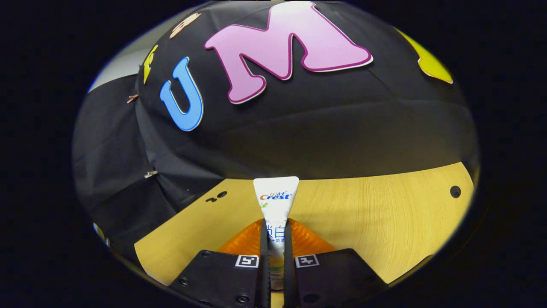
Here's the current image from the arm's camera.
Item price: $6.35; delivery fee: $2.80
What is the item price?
The item price is $6.35.
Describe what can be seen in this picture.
A gripper holds a white tube with Crest branding above a light wooden tabletop. Behind it hangs a dark cloth decorated with colourful cut-out letters and shapes. The view is rounded by a wide-angle lens, with black around the edges.
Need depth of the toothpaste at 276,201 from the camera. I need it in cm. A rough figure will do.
14 centimeters
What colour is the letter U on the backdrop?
Light blue
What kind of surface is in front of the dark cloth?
It is a light, yellowish wooden tabletop.
